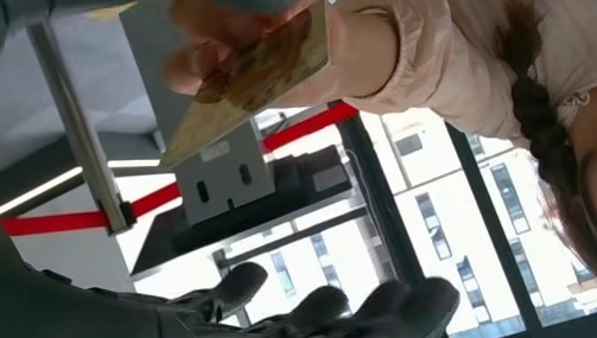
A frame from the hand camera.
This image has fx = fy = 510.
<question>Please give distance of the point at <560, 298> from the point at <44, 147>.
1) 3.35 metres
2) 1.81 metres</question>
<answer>1</answer>
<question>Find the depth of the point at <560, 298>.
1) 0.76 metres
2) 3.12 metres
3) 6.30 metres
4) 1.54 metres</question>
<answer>2</answer>
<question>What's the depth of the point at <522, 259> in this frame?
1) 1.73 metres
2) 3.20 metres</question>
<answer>2</answer>
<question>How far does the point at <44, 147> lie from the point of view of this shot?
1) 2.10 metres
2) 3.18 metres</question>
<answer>2</answer>
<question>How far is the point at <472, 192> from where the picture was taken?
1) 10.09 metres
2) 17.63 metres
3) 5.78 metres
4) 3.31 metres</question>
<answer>4</answer>
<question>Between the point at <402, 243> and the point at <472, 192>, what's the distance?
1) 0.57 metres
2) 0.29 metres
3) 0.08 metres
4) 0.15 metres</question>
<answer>1</answer>
